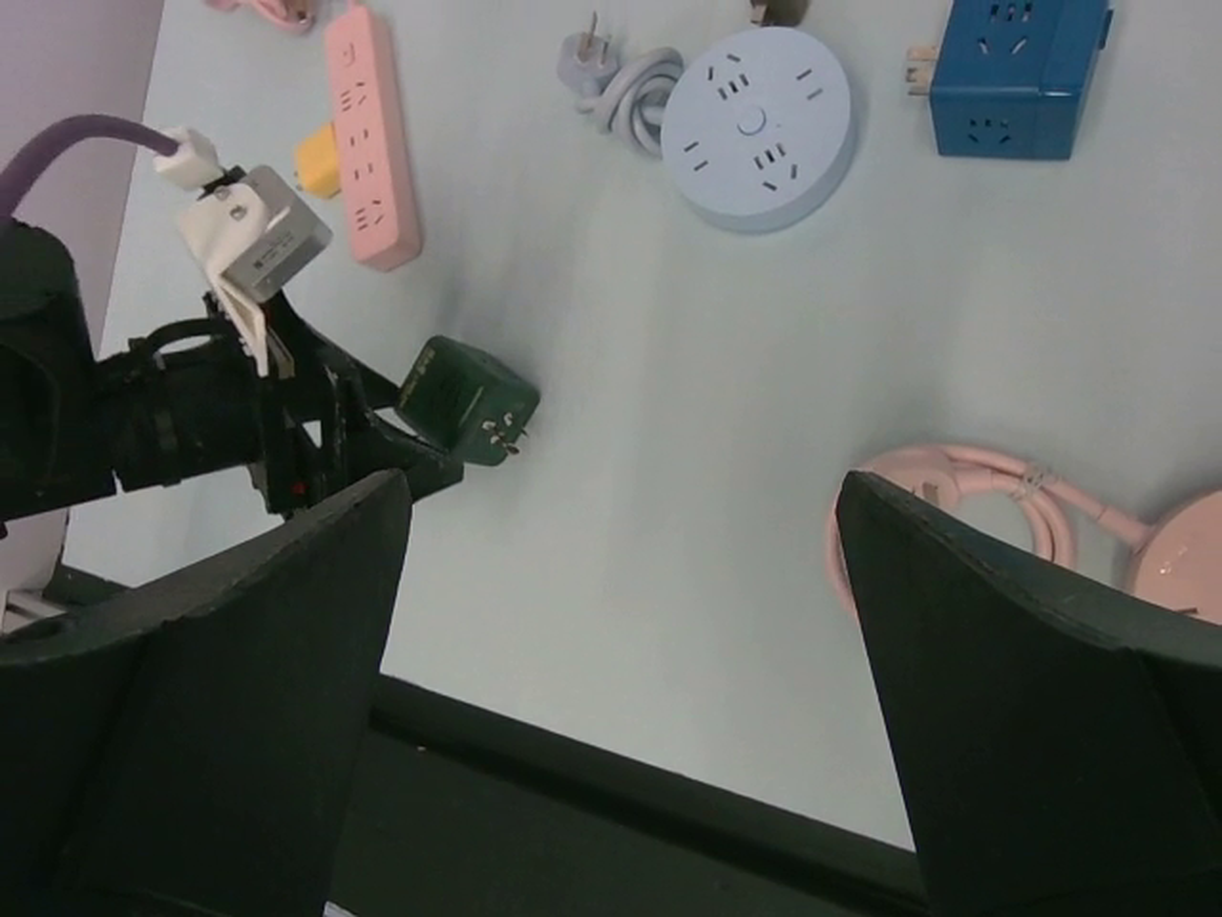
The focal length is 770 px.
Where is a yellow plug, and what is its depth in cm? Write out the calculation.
Location: (316, 157)
Endpoints: (313, 137), (321, 197)
Span in the image = sqrt((321 - 313)^2 + (197 - 137)^2) = 61 px
Real span: about 4.6 cm
Distance from the camera = focal length * real span / span in the image = 770 * 4.6 / 61 = 58.1 cm
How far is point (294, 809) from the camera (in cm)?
10.8
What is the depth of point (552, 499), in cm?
46.7
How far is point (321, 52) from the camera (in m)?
0.627
